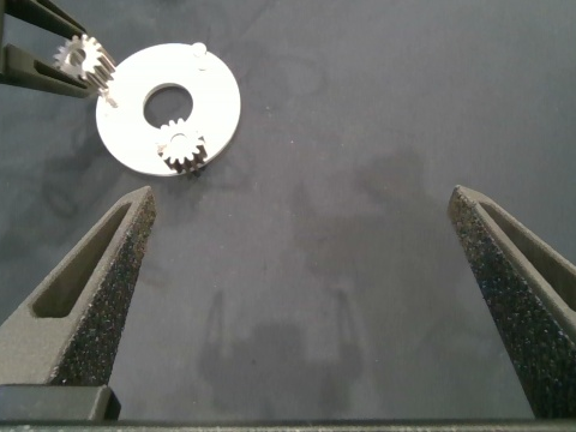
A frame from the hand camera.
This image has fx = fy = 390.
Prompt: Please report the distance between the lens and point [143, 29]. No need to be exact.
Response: ~16 inches

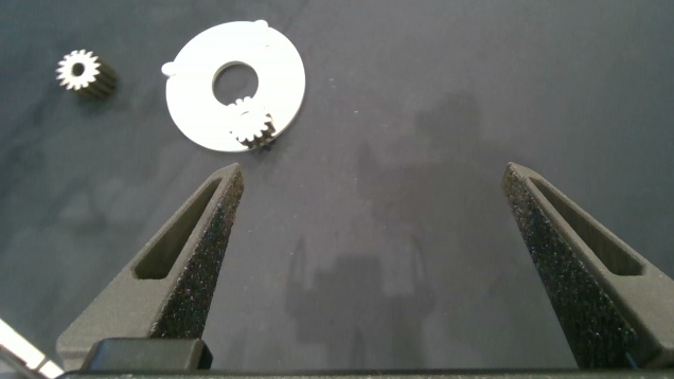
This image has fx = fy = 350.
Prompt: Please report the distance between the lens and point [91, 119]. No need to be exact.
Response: ~14 inches

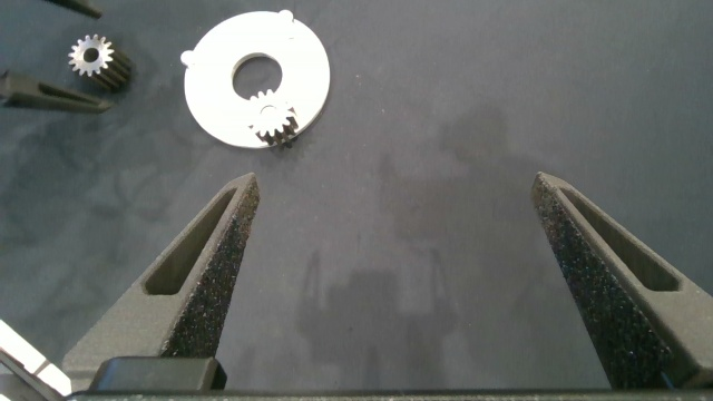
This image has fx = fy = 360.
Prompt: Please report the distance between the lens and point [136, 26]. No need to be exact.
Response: ~15 inches

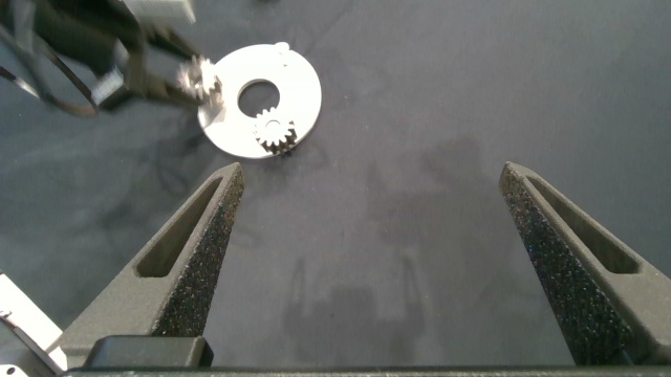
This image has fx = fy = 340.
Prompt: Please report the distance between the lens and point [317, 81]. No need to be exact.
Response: ~15 inches

